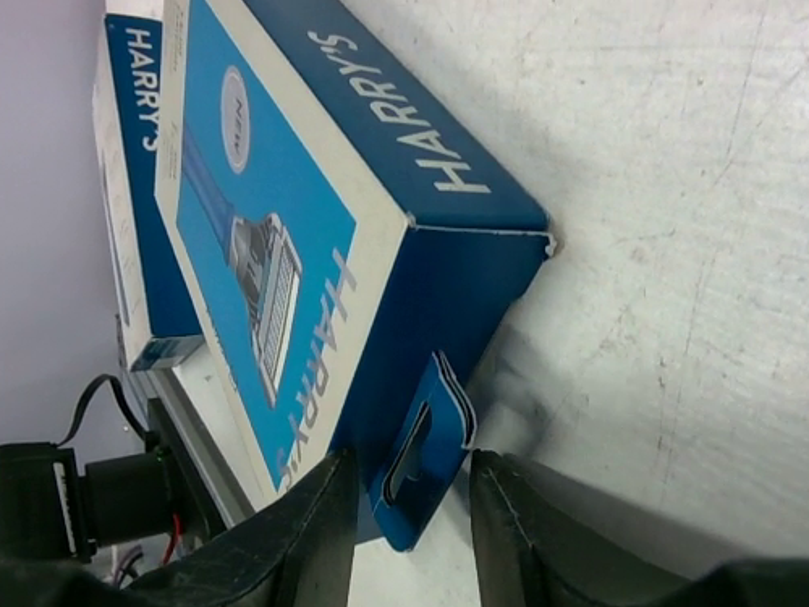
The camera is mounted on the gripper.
Operator: If the end effector travels 30mm straight along where it's pointed, does it stop short of the box @ (356,245)? Answer yes or no.
Robot: no
Operator: In the left-right direction, how far is the box @ (356,245) from the fingers? I need it in millimetres. Reply in plain English.
Robot: I'd say 9mm left.
